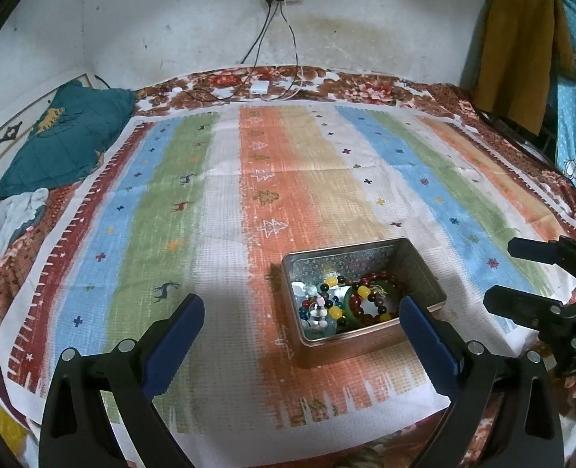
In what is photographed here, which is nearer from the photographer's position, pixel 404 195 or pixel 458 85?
pixel 404 195

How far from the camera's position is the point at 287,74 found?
0.89 meters

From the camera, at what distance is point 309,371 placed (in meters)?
0.20

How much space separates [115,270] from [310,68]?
3.466 ft

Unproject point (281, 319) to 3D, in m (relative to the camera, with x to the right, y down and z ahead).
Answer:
(-0.007, 0.090, 0.244)

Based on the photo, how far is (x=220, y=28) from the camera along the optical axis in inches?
28.85

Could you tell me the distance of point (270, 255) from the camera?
30.4 centimetres

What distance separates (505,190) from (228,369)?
0.76 m

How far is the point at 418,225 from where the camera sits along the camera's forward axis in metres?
0.35

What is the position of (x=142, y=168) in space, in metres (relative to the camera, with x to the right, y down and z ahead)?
(-0.327, -0.145, 0.457)

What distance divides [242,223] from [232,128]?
0.36m

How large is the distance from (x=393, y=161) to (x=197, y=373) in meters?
0.53

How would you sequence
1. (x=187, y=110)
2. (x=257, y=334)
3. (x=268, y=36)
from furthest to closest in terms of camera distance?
(x=268, y=36) > (x=187, y=110) > (x=257, y=334)

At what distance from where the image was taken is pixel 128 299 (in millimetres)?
242

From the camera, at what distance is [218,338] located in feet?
0.73

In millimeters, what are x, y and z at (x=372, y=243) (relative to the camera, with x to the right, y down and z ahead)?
(87, 10, 238)

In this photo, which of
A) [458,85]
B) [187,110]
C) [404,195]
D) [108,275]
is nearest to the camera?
[108,275]

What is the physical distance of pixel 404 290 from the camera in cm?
25.2

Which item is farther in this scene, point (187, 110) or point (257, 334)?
point (187, 110)

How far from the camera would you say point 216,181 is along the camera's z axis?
41.7 centimetres

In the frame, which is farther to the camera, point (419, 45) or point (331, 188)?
point (419, 45)

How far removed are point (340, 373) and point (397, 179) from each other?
0.38 m

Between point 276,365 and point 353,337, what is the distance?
86mm
